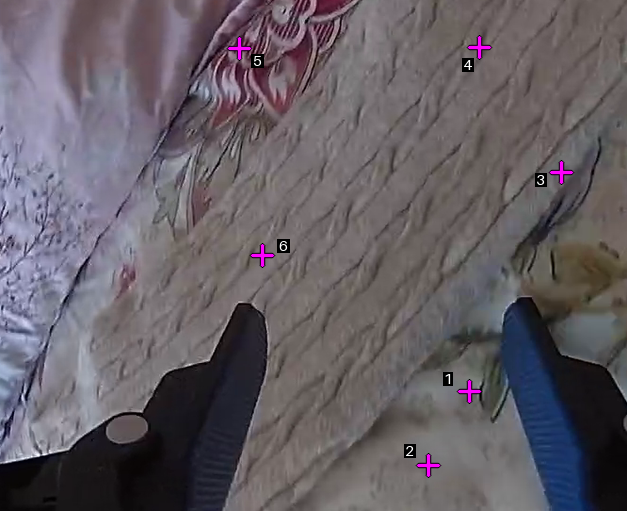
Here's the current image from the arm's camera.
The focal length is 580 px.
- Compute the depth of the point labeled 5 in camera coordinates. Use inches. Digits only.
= 8.7
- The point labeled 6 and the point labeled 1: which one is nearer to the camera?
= point labeled 1
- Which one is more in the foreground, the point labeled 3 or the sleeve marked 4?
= point labeled 3
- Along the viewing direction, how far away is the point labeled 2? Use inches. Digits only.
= 4.6
